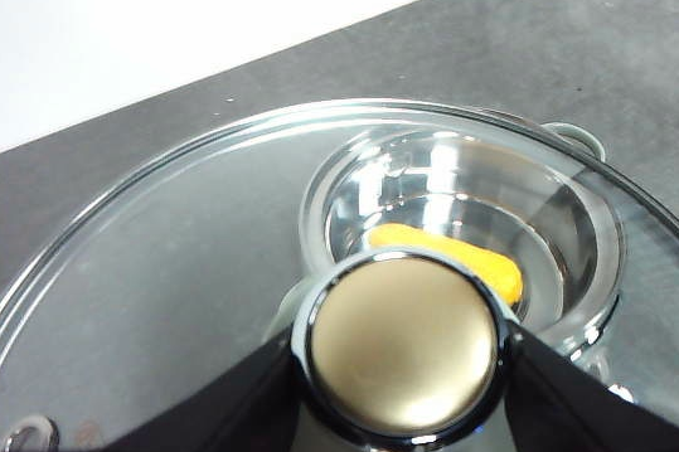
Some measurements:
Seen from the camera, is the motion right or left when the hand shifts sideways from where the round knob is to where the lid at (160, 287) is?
left
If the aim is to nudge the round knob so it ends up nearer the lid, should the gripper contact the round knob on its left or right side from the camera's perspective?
right
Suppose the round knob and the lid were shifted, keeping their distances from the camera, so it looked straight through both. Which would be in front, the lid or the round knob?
the round knob
